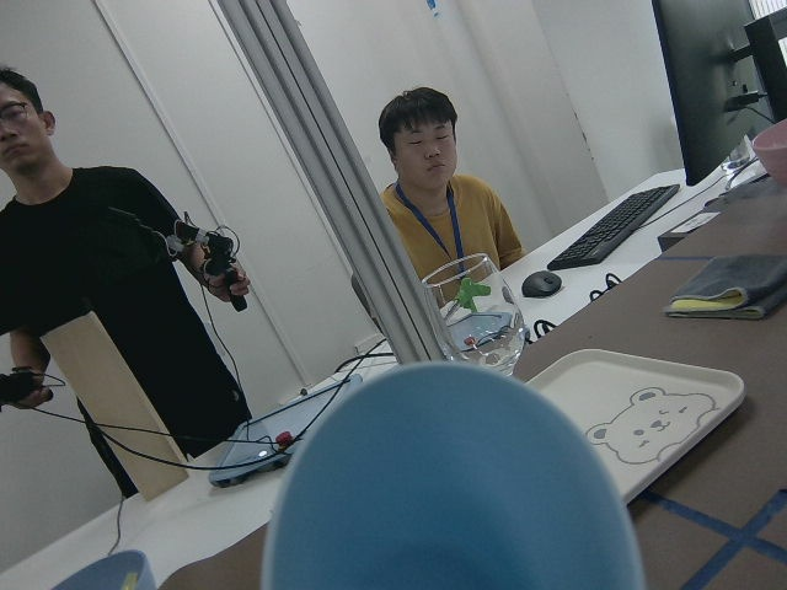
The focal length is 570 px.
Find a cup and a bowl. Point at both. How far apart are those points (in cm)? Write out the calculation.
Cup: at (476, 320), depth ≈ 47.6 cm
Bowl: at (769, 144), depth ≈ 85.3 cm
Offset in the image plane ≈ 55.2 cm
Depth offset = 85.3 - 47.6 = 37.7 cm
Distance = √(offset in the image plane² + depth offset²) = √(55.2² + 37.7²) = 66.8 cm
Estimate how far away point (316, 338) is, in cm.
255.4
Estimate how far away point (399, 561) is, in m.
0.19
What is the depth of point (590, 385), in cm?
59.9
